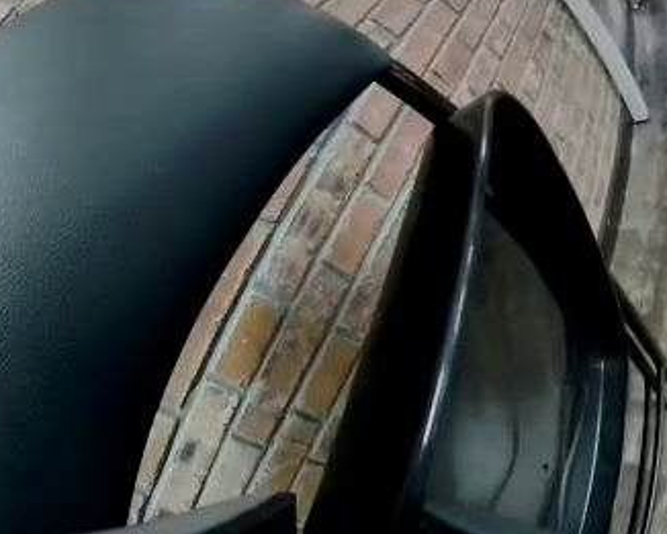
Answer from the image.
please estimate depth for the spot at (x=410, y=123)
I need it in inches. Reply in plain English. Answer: In this image, the depth of the spot at (x=410, y=123) is roughly 17.6 in.
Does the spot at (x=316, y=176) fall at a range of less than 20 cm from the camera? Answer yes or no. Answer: No
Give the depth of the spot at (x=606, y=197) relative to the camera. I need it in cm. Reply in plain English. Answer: Measured from the camera, the spot at (x=606, y=197) is 70.8 cm away.
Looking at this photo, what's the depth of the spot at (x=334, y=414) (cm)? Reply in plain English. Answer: From the viewpoint of this photo, the spot at (x=334, y=414) is 38.7 cm away.
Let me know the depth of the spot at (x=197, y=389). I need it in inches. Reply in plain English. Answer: Along the camera's viewing axis, the spot at (x=197, y=389) is 12.8 in out.
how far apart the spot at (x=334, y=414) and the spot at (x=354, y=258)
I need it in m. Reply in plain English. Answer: The Euclidean distance from the spot at (x=334, y=414) to the spot at (x=354, y=258) measures 0.211 m.
